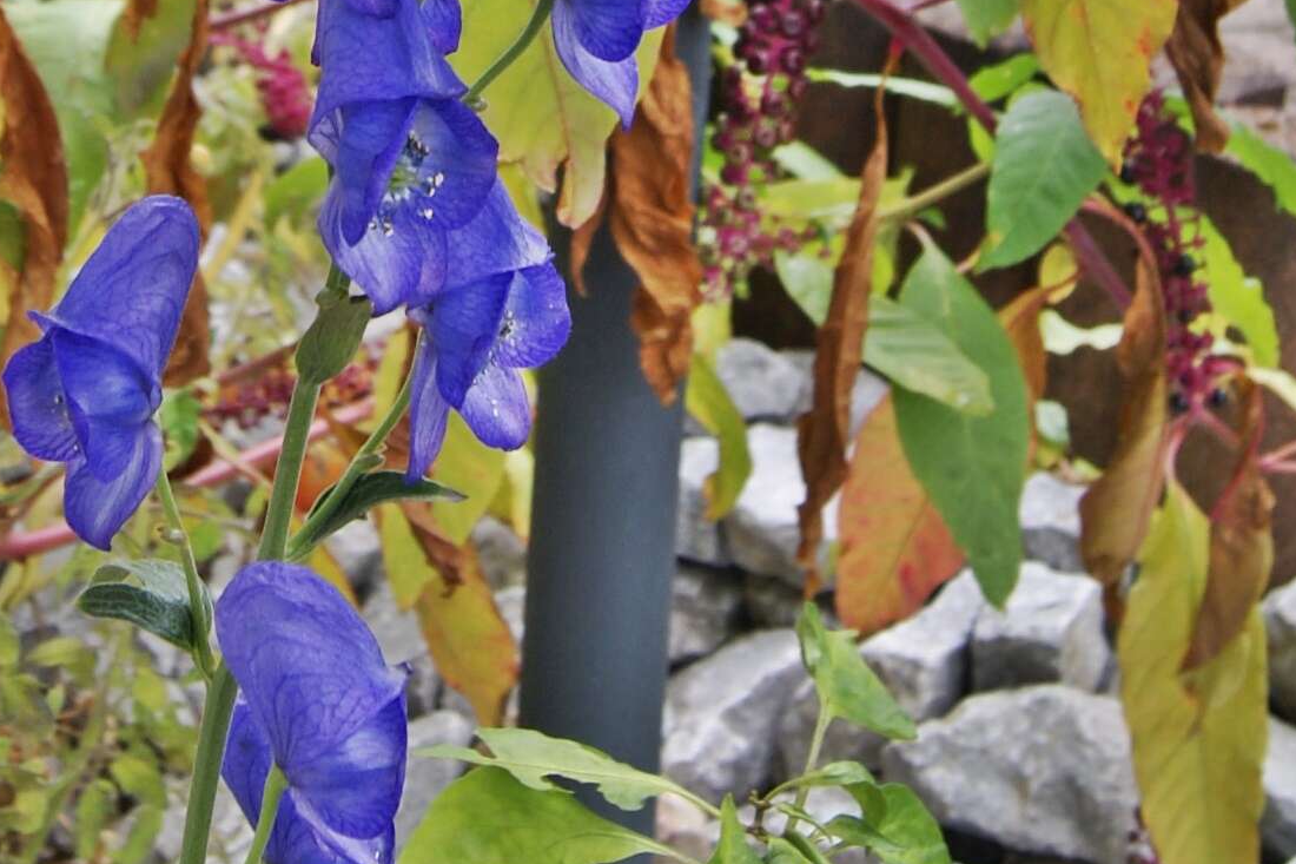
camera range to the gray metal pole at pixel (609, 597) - 44.8 in
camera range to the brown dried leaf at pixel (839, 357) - 43.2 in
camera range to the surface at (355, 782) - 31.6 in
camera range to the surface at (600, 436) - 44.6 in
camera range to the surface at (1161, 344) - 45.6 in
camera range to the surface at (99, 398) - 32.4 in
